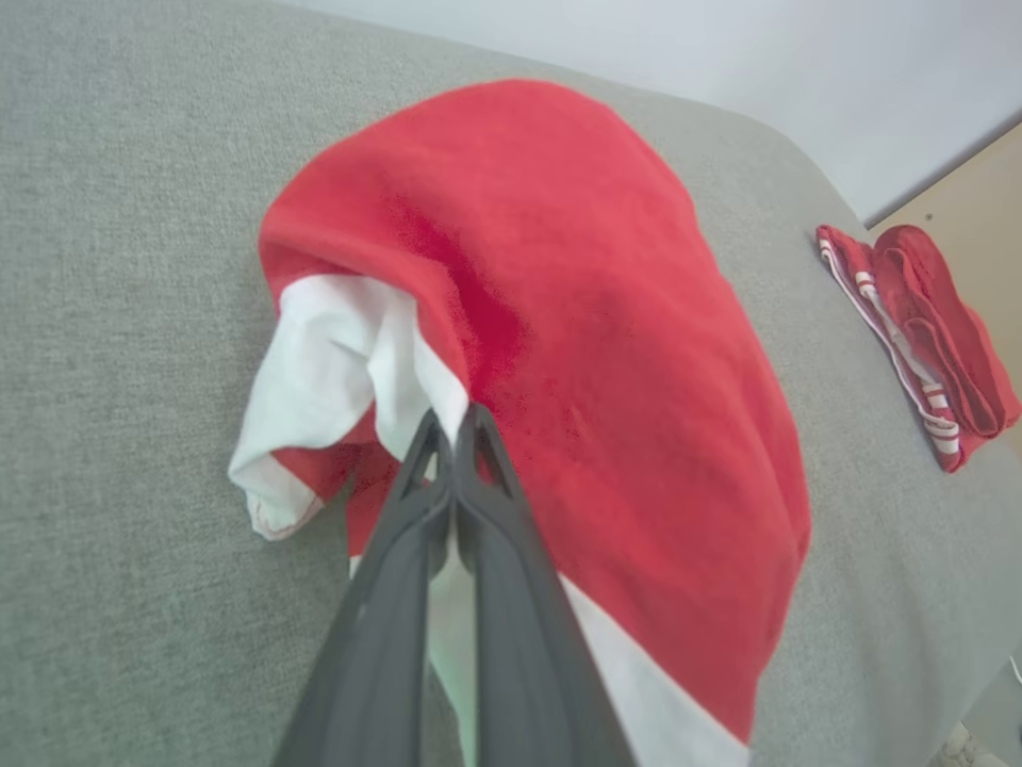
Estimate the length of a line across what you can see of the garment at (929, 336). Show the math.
Real span ≈ 15.2 cm
Edges: (876, 243), (988, 440)
Apparent span = sqrt((988 - 876)^2 + (440 - 243)^2) = 227 px
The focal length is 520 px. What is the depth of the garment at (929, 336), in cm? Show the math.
Depth = focal length * real span / apparent span = 520 * 15.2 / 227 = 34.8 cm
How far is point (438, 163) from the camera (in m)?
0.12
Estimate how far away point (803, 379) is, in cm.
28.3
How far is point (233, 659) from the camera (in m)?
0.12
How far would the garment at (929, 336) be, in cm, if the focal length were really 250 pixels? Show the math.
Depth = focal length * real span / apparent span = 250 * 15.2 / 227 = 16.7 cm
